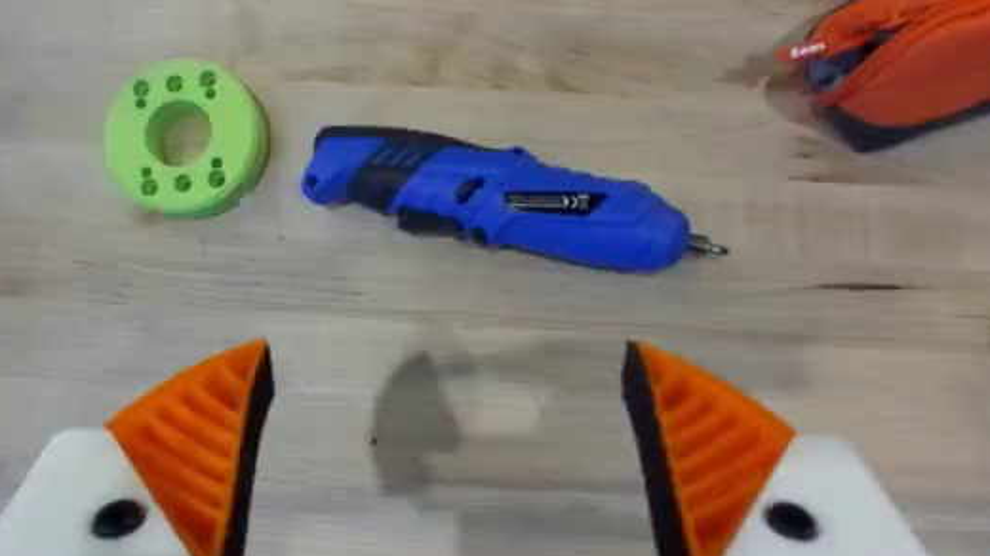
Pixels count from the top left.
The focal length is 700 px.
Say which is nearer to the lens: the orange case or the green disc. Use a full sentence. Between the orange case and the green disc, the one closer to the camera is the orange case.
I want to know how far the screwdriver is from the camera. Round it. Use a full sentence. From the lens, the screwdriver is about 35 centimetres away.
Looking at the screwdriver, how wide is it? Round it. Use a full sentence. A gripper closing on the screwdriver needs an opening of about 5 centimetres.
Please give distance of the orange case @ (931,56) from the green disc @ (185,132). Round it. Use a full sentence. Taking depth into account, the orange case and the green disc are 38 centimetres apart.
What's the physical length of the screwdriver? Round it. Use a full sentence. The overall length of the screwdriver works out to 20 centimetres.
